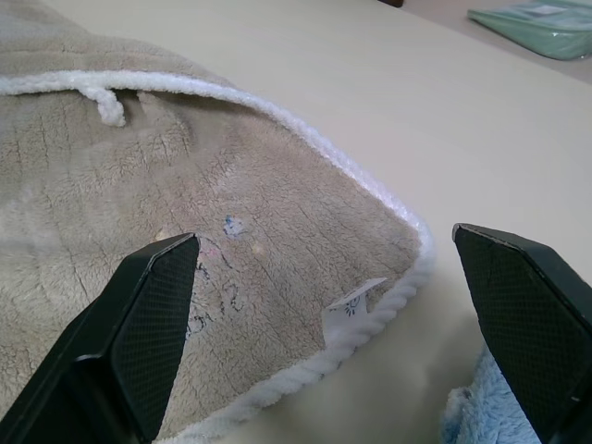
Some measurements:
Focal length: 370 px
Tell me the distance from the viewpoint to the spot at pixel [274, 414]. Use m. 0.123 metres
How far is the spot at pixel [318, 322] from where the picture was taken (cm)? 14.6 centimetres
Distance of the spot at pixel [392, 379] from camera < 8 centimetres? no
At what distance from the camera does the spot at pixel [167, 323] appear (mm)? 78 millimetres
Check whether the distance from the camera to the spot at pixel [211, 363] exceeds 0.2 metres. no
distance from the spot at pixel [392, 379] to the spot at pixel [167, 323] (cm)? 9.4 centimetres
